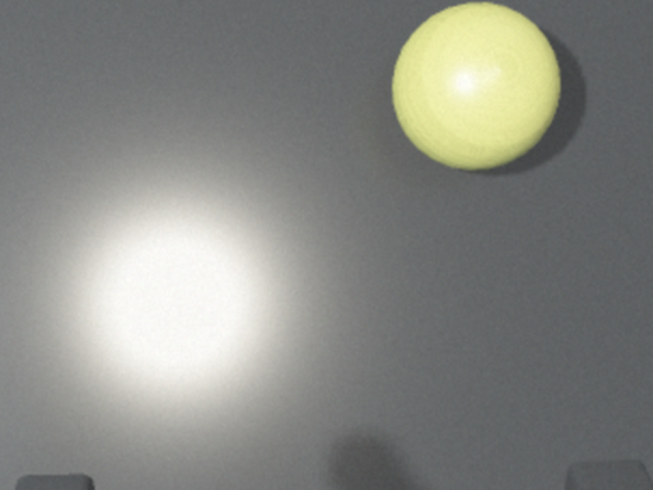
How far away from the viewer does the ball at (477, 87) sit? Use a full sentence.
The camera sees the ball at (477, 87) at a depth of 0.278 meters.
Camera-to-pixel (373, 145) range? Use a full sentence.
Pixel (373, 145) is at a depth of 0.311 meters.
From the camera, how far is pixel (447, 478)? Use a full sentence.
Pixel (447, 478) is at a depth of 0.306 meters.
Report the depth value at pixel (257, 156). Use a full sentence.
Measured from the camera, pixel (257, 156) is 0.305 meters away.
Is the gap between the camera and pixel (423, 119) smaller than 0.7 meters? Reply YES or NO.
YES.
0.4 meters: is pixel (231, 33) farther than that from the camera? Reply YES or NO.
NO.
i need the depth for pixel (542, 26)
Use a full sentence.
Seen from the camera, pixel (542, 26) lies at a depth of 0.324 meters.
